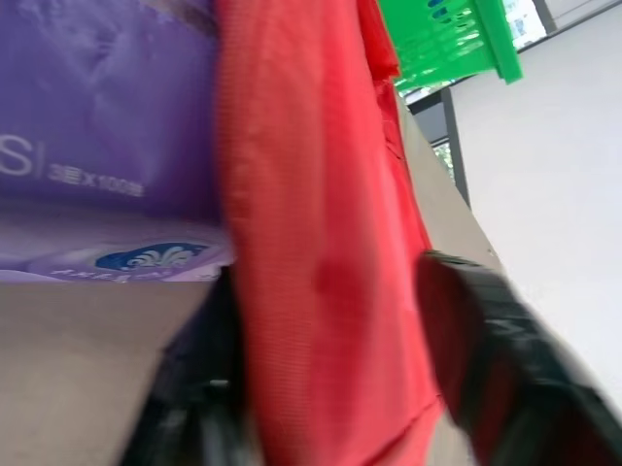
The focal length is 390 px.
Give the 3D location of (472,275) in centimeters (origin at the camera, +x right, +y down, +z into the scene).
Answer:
(3.4, 0.9, 7.9)

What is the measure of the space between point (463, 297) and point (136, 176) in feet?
0.21

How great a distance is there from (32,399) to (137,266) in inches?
1.61

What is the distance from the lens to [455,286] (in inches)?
3.15

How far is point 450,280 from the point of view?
8.3 cm

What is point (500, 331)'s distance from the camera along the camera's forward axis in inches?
2.53

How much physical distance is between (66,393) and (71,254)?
41 millimetres

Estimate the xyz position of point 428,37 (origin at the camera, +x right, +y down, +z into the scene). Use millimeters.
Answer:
(125, -200, 388)

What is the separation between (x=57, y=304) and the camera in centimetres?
10.5

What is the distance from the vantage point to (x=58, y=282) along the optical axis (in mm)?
106

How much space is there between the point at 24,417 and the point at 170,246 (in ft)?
0.18

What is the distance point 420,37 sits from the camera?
0.39 m

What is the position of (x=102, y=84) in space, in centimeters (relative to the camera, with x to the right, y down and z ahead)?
(-3.4, -2.5, 6.4)

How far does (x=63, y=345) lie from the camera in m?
0.10

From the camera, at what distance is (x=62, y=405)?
0.327ft

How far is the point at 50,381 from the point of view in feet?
0.32

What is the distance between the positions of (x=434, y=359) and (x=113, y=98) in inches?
3.38

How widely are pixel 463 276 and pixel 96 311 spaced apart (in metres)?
0.10
